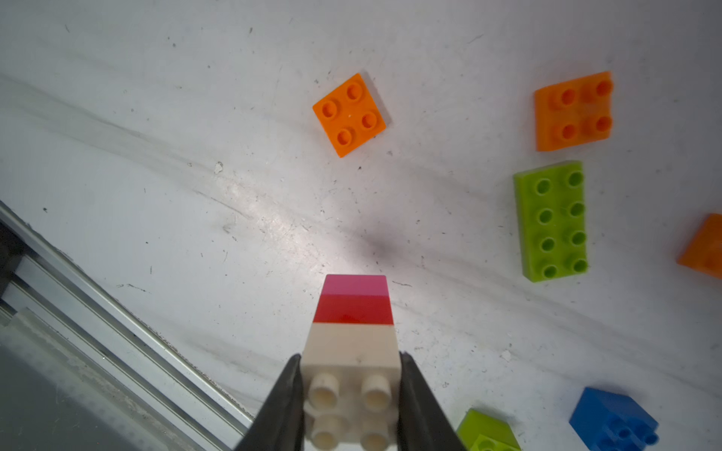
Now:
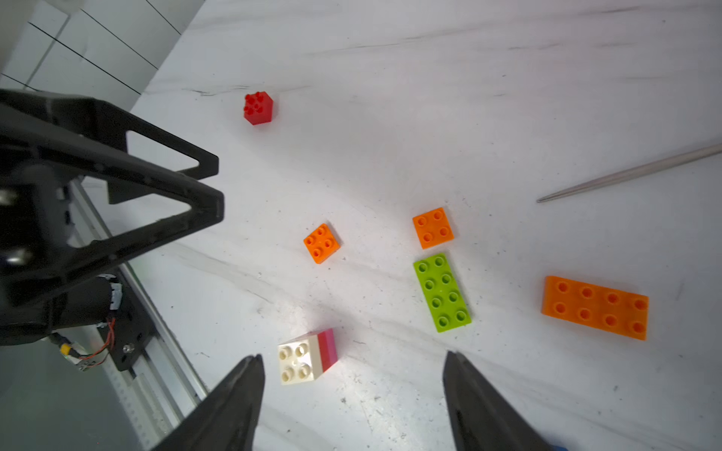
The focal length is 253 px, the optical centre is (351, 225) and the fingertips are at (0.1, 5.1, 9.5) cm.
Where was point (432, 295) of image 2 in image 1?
[546, 233]
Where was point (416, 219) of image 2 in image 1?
[553, 91]
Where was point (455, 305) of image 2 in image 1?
[577, 249]
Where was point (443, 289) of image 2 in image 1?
[567, 224]
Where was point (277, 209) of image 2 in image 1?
[245, 26]
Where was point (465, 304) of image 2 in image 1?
[587, 247]
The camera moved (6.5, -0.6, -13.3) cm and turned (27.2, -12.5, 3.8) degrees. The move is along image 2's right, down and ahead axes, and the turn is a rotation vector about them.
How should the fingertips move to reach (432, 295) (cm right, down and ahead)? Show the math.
Match in image 1: (546, 233)
Lens distortion: small
Without the rotation = (546, 233) rotated by (-27.2, 12.5, -3.8) degrees = (702, 364)
Shift in x = 702 - 432 = 270 px
Pixels from centre = 702 - 351 = 351 px
Depth = (focal length * move right - pixels from centre * move ahead) / shift = (253 * 6.5 - 351 * (-13.3)) / 270 = (1644.5 - (-4668.3)) / 270 = 6312.8 / 270 = 23.4 cm
Right of the camera ≈ 7.5 cm
Down from the camera ≈ 6.1 cm
Offset = (right, down, depth) - fingertips = (7.5, 6.1, 23.4) - (0.1, 5.1, 9.5) = (7.4, 1.0, 13.9) cm
Would closing now pinch that exact spot? no
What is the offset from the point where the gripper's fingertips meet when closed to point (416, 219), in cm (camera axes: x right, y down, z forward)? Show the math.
Match in image 1: (553, 91)
Lens distortion: small
Without the rotation = (553, 91) rotated by (-27.2, 12.5, -3.8) degrees = (614, 195)
Shift in x = 614 - 416 = 198 px
Pixels from centre = 614 - 351 = 263 px
Depth = (focal length * move right - pixels from centre * move ahead) / shift = (253 * 6.5 - 263 * (-13.3)) / 198 = (1644.5 - (-3497.9)) / 198 = 5142.4 / 198 = 26.0 cm
Right of the camera = (x - centre x) * depth / focal length = (416 - 351) * 26.0 / 253 = 6.7 cm
Down from the camera = (y - centre y) * depth / focal length = (219 - 225) * 26.0 / 253 = -0.6 cm
Offset = (right, down, depth) - fingertips = (6.7, -0.6, 26.0) - (0.1, 5.1, 9.5) = (6.6, -5.7, 16.5) cm
Would closing now pinch that exact spot? no
